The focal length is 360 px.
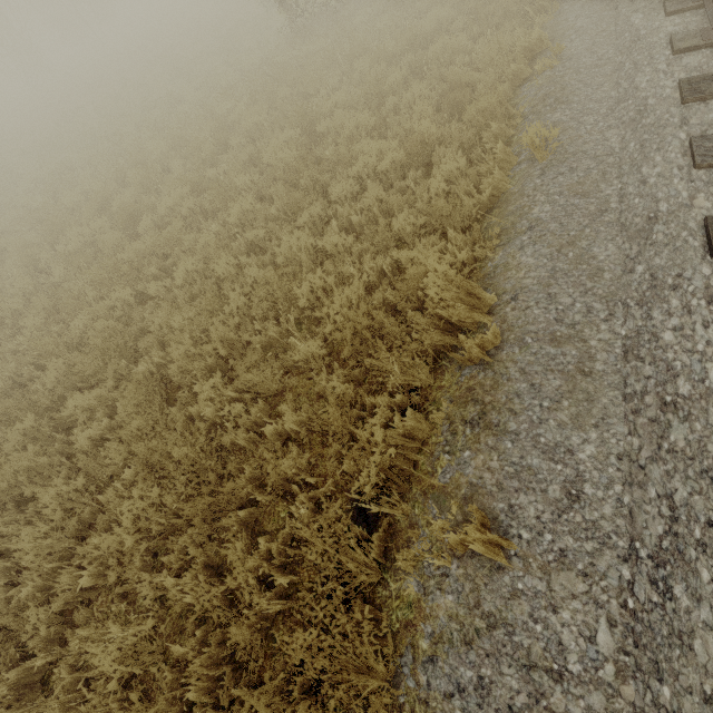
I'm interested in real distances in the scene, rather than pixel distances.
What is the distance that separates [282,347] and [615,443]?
378 cm

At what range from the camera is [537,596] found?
2203 mm

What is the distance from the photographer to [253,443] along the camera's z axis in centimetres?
414

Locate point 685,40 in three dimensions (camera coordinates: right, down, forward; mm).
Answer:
(4199, -4028, 4547)

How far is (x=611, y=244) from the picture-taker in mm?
3463

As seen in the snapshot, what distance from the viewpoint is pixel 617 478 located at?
2412 millimetres

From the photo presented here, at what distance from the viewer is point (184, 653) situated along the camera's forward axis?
2.96 m

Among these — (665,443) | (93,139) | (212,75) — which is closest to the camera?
(665,443)

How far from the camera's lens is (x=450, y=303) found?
12.1 ft

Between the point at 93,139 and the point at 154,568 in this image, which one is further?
the point at 93,139

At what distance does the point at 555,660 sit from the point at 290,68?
41.2 feet

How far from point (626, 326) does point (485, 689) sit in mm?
2777

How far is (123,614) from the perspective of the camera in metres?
3.54

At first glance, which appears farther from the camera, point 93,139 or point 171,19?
point 171,19

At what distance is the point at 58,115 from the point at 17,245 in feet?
56.5

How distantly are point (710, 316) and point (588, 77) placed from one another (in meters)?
4.58

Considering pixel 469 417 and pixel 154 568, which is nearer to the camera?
pixel 469 417

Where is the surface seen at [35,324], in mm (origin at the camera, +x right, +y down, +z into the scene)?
(-6543, -646, 7258)

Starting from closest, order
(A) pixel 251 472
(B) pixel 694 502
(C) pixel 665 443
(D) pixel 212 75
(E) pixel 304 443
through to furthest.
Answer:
(B) pixel 694 502 < (C) pixel 665 443 < (A) pixel 251 472 < (E) pixel 304 443 < (D) pixel 212 75

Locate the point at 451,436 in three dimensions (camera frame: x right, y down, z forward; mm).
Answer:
(841, 703, 3146)

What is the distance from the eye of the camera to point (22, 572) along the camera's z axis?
13.3 ft

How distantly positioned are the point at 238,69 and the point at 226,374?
44.4 ft

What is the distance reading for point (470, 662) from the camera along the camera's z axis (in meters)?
2.17
